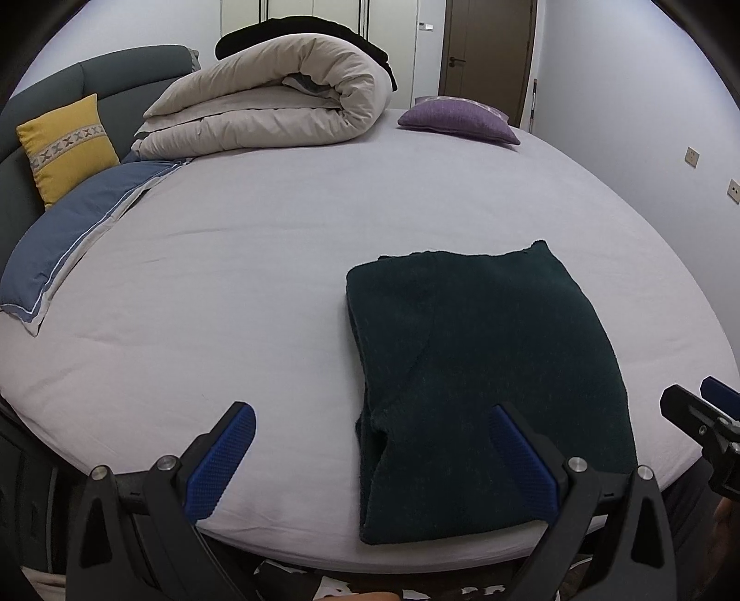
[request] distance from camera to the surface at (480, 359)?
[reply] About 21.6 centimeters.
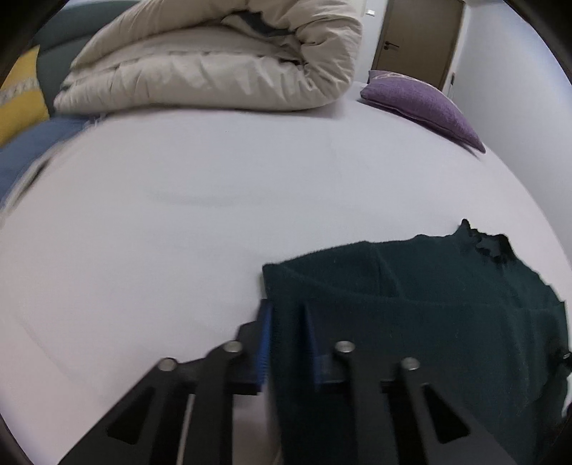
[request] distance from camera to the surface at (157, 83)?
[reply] About 29.6 centimeters.
